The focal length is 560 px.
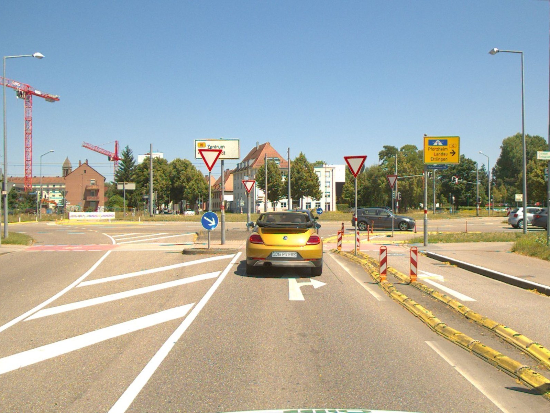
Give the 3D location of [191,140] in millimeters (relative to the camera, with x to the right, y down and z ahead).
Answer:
(-3386, -2538, 22690)

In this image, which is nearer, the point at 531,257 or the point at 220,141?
the point at 531,257

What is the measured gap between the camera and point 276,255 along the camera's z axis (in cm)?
1218

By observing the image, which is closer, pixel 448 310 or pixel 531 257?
pixel 448 310

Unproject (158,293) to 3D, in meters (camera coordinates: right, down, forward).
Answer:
(-2.09, 1.49, 10.08)

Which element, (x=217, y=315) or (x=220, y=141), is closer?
(x=217, y=315)

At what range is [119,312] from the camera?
8397 mm

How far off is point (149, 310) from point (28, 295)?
344 centimetres

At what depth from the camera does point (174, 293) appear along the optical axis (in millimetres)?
10057

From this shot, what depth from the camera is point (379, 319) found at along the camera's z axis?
781 centimetres

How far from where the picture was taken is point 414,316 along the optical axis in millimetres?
7997

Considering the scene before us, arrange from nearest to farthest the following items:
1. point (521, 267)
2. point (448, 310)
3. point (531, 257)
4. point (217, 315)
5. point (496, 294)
point (217, 315)
point (448, 310)
point (496, 294)
point (521, 267)
point (531, 257)

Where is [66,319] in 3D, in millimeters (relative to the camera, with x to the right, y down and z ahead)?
(-2979, 1538, 8096)

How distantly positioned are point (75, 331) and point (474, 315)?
17.9 ft

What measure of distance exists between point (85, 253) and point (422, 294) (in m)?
14.3

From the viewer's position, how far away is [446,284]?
1161 centimetres

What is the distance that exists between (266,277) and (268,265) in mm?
278

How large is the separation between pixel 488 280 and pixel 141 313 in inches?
309

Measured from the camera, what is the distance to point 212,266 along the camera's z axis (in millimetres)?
14495

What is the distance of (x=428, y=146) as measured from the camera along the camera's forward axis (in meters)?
22.9

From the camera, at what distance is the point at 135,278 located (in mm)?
12569

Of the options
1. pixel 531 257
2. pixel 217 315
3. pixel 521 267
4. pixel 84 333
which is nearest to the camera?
pixel 84 333

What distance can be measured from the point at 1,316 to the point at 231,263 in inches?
295
